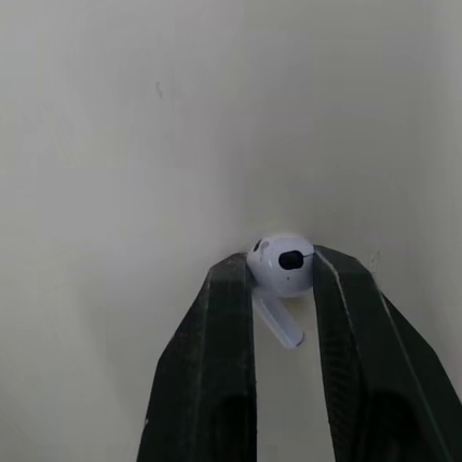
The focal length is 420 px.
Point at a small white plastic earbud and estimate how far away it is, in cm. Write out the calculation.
Location: (281, 260)
Opposite edges: (277, 335), (280, 235)
Apparent span = √((280 - 277)² + (335 - 235)²) = 100 px
Real span ≈ 2.4 cm
Depth = focal length · real span / apparent span = 420 · 2.4 / 100 = 10.1 cm
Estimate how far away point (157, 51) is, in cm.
9.3
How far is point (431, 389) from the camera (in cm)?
6.0
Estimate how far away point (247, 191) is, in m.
0.100
